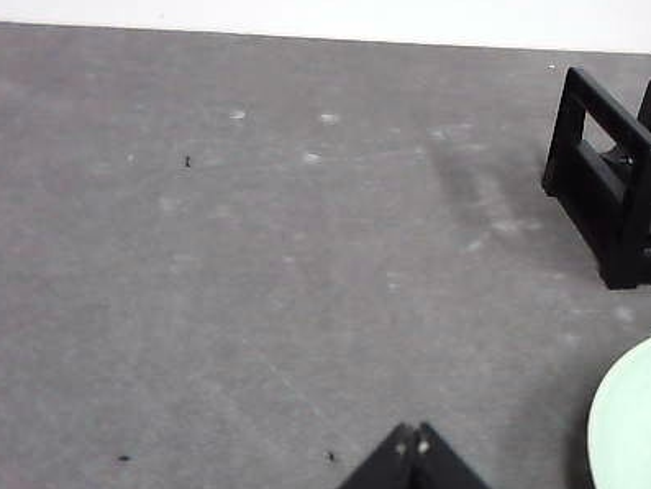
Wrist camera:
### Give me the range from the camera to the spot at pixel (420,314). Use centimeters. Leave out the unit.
34.9

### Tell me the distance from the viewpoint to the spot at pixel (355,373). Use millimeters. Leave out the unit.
311

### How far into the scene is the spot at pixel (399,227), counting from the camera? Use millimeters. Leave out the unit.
421

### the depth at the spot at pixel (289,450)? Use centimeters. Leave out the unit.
27.3

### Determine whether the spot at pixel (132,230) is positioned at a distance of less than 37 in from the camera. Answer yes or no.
Yes.

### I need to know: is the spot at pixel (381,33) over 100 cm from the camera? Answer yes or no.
No.

